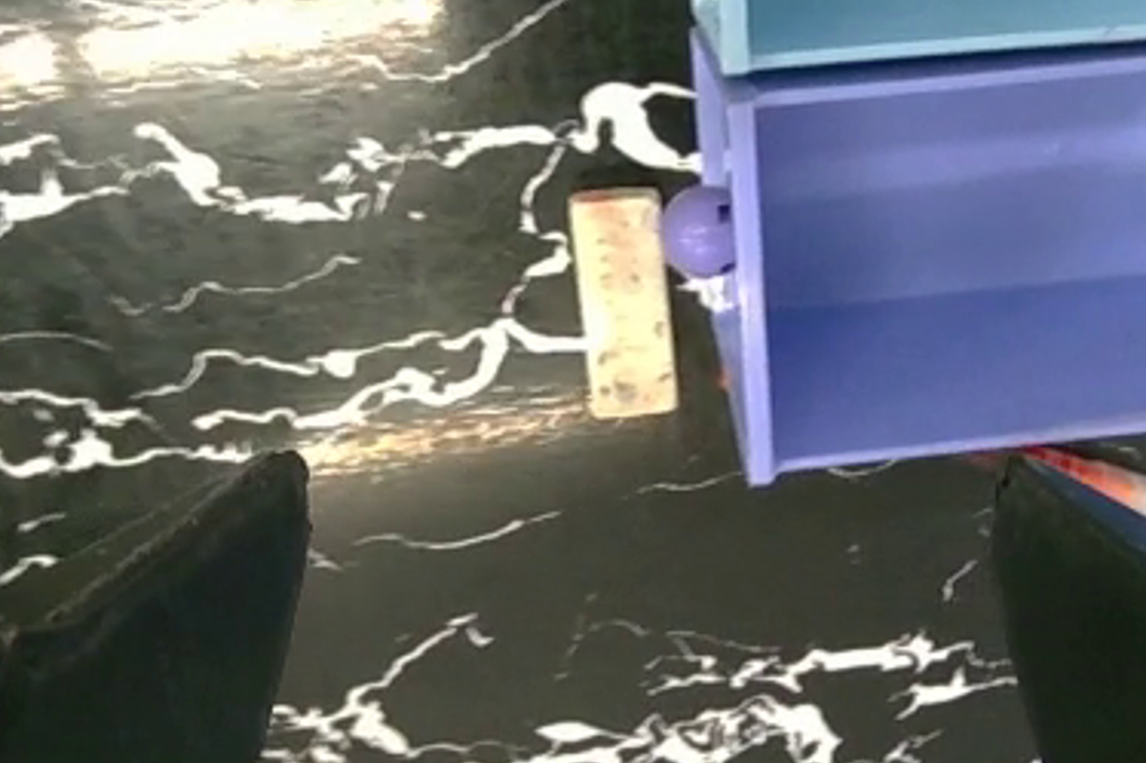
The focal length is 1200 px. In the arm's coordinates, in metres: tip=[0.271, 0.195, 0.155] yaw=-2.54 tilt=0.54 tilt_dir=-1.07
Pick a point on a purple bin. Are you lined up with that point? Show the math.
Purple bin: pixel (997, 252)
Spot straight below the gripper: (608, 219)
Error right in the picture ≈ 0.093 m
Error up in the picture ≈ -0.011 m
Picture right, in the arm's axes = (cos(yaw), sin(yaw)) = (cos(-2.54), sin(-2.54)) = (-0.824, -0.566)
Picture up, in the arm's axes = (-sin(yaw), cos(yaw)) = (0.566, -0.824)
Move = error right × picture right + error up × picture up = 0.093 × (-0.824, -0.566) + (-0.011) × (0.566, -0.824) = (-0.083, -0.044) m
New position = tip + move = (0.271, 0.195) + (-0.083, -0.044) = (0.188, 0.151) m
Length of the move = √((-0.083)² + (-0.044)²) = 0.094 m
Lined up (within 0.02 m)? 0.094 ≥ 0.02, so no
